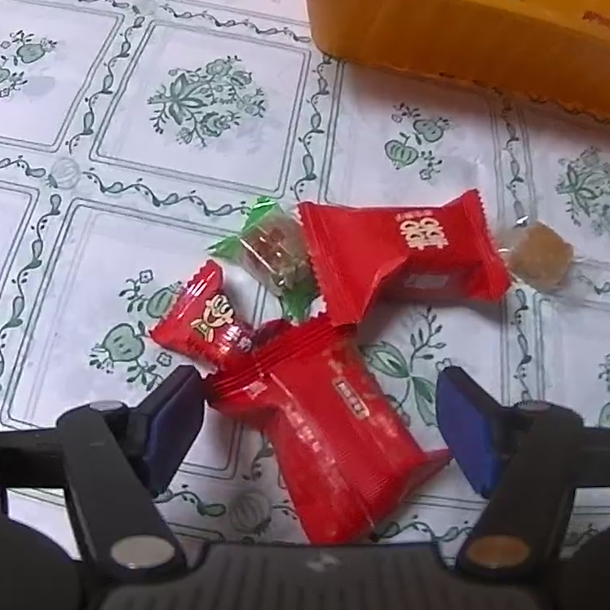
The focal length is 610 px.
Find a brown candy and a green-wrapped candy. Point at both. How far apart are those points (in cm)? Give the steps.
Brown candy: pixel (542, 254), depth ≈ 22.2 cm
Green-wrapped candy: pixel (269, 245), depth ≈ 19.6 cm
Difference in the image plane ≈ 10.1 cm
Depth difference = 22.2 - 19.6 = 2.6 cm
Distance = √(difference in the image plane² + depth difference²) = √(10.1² + 2.6²) = 10.4 cm
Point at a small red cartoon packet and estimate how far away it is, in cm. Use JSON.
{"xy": [208, 327], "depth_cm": 17.7}
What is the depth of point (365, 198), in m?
0.23
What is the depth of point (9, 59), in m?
0.23
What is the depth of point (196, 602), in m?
0.05
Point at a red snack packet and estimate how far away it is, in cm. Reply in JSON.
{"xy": [330, 433], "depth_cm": 15.5}
